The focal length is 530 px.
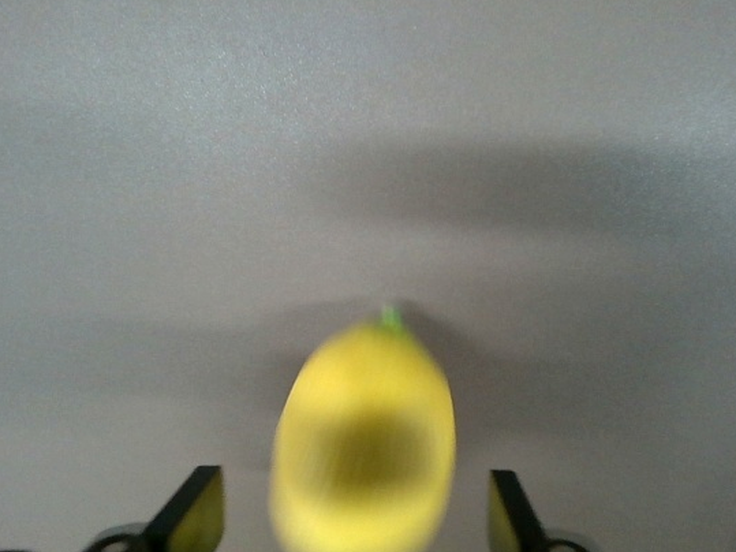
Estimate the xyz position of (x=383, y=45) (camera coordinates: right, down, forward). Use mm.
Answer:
(6, -87, 204)

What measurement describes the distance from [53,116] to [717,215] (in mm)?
270

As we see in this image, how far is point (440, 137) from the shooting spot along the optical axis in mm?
210

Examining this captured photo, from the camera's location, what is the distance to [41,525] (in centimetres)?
26.6

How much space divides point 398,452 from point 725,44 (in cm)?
19.3

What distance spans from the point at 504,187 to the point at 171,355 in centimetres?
16.2

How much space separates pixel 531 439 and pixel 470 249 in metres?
0.095

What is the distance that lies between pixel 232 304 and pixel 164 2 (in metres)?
0.119

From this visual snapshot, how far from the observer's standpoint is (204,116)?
214mm

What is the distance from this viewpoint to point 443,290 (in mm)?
225

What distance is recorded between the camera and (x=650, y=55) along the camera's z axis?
0.198 m

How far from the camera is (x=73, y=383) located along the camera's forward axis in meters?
0.246

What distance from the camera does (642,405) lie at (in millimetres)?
231

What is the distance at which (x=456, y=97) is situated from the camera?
0.206 m

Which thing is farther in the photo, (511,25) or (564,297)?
(564,297)

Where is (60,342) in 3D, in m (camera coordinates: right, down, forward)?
(-0.138, 0.030, 0.241)

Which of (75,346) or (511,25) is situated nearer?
(511,25)

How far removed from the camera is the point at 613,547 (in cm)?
25.0

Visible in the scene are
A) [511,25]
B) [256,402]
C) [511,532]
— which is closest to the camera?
[511,532]

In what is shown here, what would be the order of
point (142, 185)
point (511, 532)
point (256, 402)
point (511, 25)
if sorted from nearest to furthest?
point (511, 532), point (511, 25), point (142, 185), point (256, 402)

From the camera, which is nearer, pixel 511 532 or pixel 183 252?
pixel 511 532

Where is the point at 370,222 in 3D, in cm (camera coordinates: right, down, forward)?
(0.1, -2.2, 22.0)
